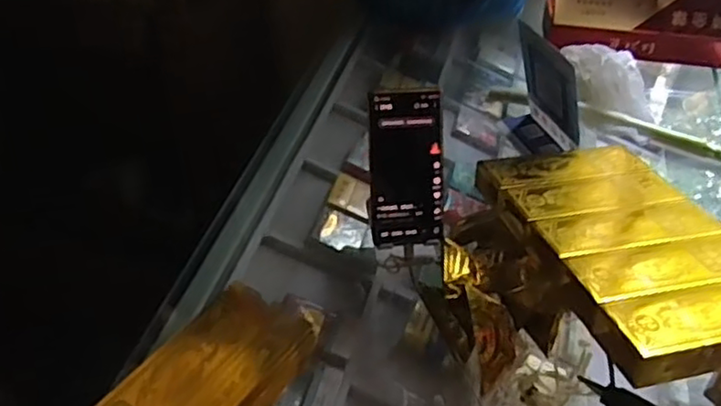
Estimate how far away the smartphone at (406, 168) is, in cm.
67.9
